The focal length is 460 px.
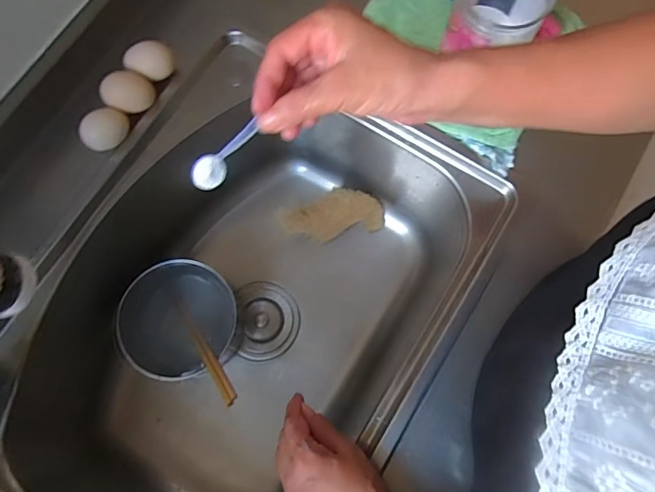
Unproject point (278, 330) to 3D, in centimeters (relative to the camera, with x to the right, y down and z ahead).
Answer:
(-6.9, 12.0, 65.0)

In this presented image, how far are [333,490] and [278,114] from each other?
30.3cm

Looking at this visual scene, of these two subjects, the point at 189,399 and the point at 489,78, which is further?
the point at 189,399

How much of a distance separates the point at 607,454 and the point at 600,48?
9.52 inches

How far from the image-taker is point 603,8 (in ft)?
2.269

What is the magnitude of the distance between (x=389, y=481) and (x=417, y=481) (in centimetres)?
3.0

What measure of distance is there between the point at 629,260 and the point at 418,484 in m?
0.360

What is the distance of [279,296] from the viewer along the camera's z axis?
663 millimetres

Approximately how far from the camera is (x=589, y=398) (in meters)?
0.196

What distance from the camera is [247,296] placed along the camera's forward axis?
2.142 ft

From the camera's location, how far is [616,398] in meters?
0.186

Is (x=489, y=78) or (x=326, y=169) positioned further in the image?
(x=326, y=169)

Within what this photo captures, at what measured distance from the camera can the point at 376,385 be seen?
56.6 centimetres

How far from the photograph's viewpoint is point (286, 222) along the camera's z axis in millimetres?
626

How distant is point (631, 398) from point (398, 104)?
203mm

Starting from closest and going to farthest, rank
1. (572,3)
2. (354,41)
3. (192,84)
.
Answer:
(354,41)
(192,84)
(572,3)

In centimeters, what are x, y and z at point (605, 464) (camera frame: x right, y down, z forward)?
(10.8, 8.5, 17.8)

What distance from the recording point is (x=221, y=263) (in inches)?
26.88

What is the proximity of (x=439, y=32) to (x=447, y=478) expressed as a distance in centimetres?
50.0

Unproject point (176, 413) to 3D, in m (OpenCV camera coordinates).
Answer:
(-0.211, 0.234, 0.636)

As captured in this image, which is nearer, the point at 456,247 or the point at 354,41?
the point at 354,41

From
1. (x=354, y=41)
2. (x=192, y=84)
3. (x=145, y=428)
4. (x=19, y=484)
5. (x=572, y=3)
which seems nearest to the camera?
(x=354, y=41)

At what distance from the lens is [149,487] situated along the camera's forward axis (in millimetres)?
556
